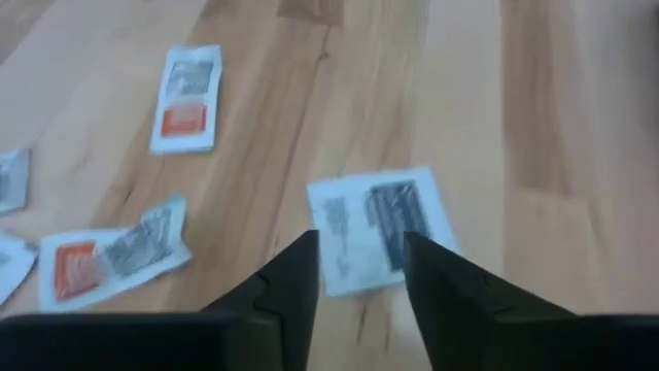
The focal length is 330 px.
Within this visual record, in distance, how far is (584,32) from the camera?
19.3 cm

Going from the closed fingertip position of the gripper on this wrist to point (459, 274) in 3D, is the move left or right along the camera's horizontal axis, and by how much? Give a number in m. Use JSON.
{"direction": "right", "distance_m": 0.018}

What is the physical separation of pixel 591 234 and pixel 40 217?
0.777ft

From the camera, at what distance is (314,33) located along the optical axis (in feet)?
0.622

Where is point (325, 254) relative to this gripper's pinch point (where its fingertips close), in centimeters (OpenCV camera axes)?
(-1.2, 0.9, 2.8)

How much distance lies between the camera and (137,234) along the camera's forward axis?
13.7cm

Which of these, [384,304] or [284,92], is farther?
[284,92]

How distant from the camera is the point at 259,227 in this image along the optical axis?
142mm

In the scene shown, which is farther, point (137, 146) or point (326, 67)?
point (326, 67)

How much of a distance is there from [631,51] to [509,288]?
0.204 metres

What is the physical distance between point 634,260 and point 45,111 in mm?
278

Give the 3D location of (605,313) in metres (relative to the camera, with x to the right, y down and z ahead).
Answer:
(0.108, 0.050, 0.129)

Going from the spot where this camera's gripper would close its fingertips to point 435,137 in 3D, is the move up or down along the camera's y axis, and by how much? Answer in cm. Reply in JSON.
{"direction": "up", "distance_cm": 4.2}

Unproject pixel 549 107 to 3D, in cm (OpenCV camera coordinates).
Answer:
(11.3, -4.1, 17.0)

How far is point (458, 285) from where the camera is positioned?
0.226 feet

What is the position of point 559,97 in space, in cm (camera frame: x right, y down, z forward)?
(12.0, -4.7, 17.3)

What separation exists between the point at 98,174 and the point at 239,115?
0.069 m

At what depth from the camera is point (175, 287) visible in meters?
0.131

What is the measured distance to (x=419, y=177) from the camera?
152 mm

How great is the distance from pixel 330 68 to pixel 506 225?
11.6 cm

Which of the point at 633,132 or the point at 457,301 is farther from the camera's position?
the point at 633,132

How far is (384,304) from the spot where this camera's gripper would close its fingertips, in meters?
0.036

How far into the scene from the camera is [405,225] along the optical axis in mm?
143

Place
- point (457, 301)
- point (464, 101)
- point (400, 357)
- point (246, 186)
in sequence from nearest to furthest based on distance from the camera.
1. point (457, 301)
2. point (400, 357)
3. point (246, 186)
4. point (464, 101)

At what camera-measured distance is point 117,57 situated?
0.590ft

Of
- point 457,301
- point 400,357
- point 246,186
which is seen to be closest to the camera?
point 457,301

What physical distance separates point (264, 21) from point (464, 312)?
0.188 meters
